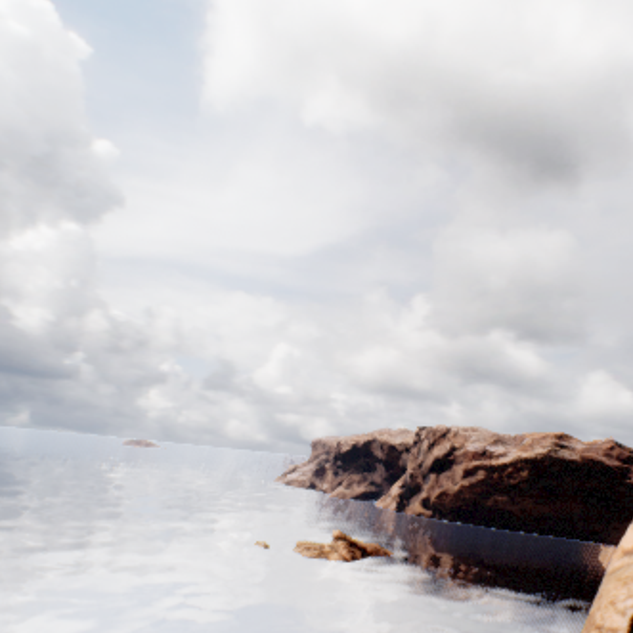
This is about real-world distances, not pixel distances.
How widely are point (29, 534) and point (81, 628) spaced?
1076 inches

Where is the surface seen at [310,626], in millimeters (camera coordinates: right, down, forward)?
(-231, 18019, 33432)

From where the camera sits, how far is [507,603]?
138 ft

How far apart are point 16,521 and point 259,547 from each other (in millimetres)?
23937

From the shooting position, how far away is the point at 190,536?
6020 centimetres

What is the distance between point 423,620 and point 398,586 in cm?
911

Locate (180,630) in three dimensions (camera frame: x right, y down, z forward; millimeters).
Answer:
(-7009, 16752, 31421)

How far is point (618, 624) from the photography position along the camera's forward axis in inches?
1178

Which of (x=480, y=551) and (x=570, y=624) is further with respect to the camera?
(x=480, y=551)

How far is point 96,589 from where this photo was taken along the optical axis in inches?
1502

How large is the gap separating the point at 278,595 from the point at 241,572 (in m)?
6.97

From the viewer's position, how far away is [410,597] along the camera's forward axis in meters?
41.6

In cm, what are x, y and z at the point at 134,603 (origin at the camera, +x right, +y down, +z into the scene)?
(-1057, 1730, 3589)

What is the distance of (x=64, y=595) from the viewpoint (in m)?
36.4

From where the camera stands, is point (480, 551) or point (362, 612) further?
point (480, 551)

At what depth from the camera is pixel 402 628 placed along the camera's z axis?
34199 mm

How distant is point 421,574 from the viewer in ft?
164

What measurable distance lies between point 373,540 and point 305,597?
29261 mm

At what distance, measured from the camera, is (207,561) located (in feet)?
161

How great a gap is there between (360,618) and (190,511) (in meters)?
47.4
